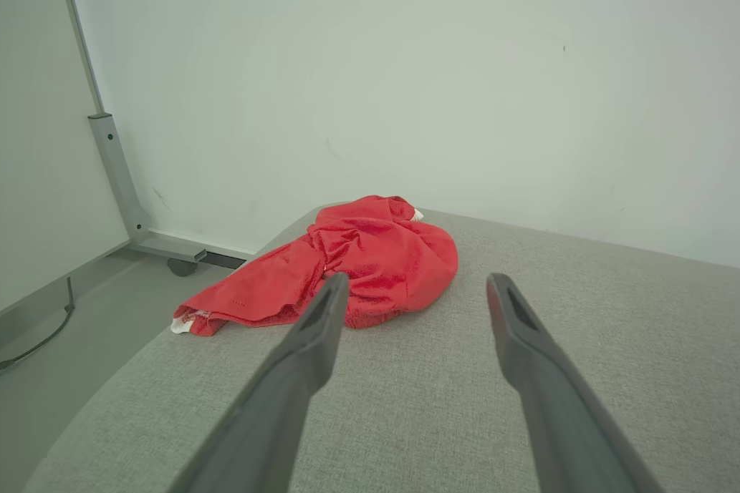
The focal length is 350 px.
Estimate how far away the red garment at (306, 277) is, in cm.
32.0
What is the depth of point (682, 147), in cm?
55.5
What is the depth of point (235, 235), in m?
0.868
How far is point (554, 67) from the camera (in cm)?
54.7
